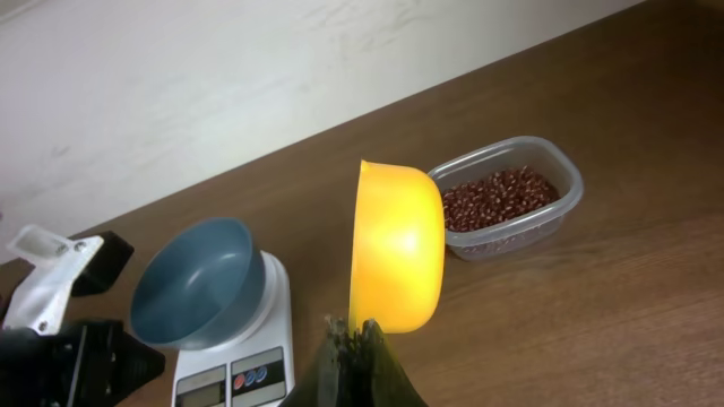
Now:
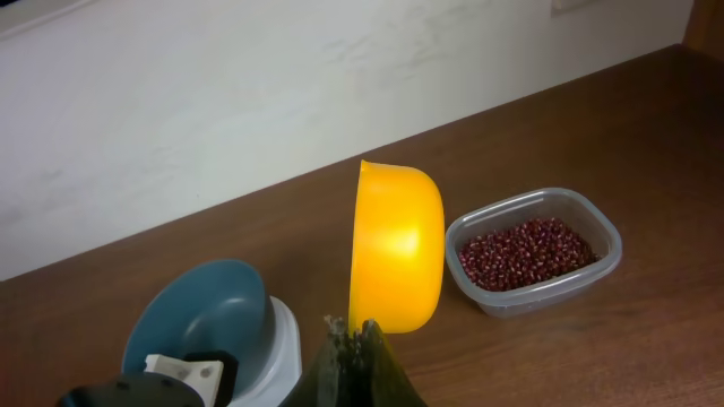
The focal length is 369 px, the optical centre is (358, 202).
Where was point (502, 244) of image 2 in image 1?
[475, 193]
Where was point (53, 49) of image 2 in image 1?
[49, 27]
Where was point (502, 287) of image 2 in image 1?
[472, 230]
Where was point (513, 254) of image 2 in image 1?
[484, 202]
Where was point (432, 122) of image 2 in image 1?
[419, 85]
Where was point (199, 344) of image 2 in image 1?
[199, 293]
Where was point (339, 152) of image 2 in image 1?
[330, 118]
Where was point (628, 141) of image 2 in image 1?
[608, 93]
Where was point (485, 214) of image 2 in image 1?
[458, 164]
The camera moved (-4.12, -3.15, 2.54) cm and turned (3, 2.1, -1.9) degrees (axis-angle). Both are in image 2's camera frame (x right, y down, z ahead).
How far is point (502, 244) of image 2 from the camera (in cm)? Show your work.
Same point in image 1: (475, 193)
Lens distortion: small
Corrected for the turn = (475, 193) rotated by (-3, -2.1, 1.9) degrees = (460, 216)
Disparity in x = 460 - 502 = -42 px
Pixels from centre = 460 - 358 = 102 px
Depth = (focal length * move right - pixels from centre * move ahead) / disparity = (369 * (-4.12) - 102 * 2.54) / (-42) = (-1520.28 - 259.08) / (-42) = -1779.36 / (-42) = 42.4 cm
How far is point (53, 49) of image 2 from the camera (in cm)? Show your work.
Same point in image 1: (49, 27)
Lens distortion: small
Corrected for the turn = (49, 27) rotated by (-3, -2.1, 1.9) degrees = (39, 35)
Disparity in x = 39 - 53 = -14 px
Pixels from centre = 39 - 358 = -319 px
Depth = (focal length * move right - pixels from centre * move ahead) / disparity = (369 * (-4.12) - (-319) * 2.54) / (-14) = (-1520.28 - (-810.26)) / (-14) = -710.02 / (-14) = 50.7 cm
